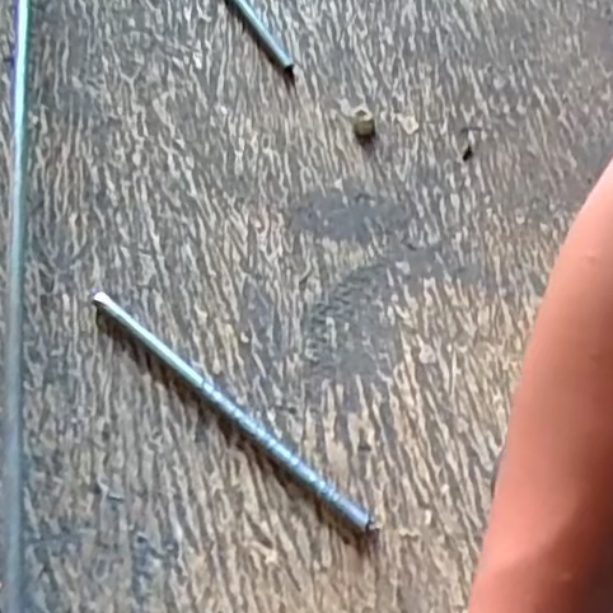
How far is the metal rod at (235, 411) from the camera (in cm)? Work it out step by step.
Edges: (92, 295), (371, 530)
Actual size ≈ 25.2 cm
Size in pixels = √((371 − 92)² + (530 − 295)²) = 365 px
Focal length ≈ 800 px
Depth = focal length × actual size / size in pixels = 800 × 25.2 / 365 = 55.2 cm
